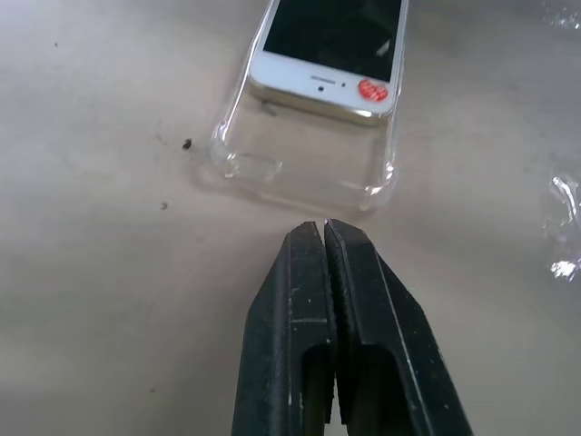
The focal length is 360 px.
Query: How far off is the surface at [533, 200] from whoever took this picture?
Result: The range from the camera to the surface at [533, 200] is 12 cm.
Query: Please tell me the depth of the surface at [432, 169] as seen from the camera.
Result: The surface at [432, 169] appears at a camera distance of 12 cm.
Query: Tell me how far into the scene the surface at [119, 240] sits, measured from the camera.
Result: From the viewpoint of this photo, the surface at [119, 240] is 10 cm away.
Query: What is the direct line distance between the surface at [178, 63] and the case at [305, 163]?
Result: The straight-line distance between the surface at [178, 63] and the case at [305, 163] is 6 cm.
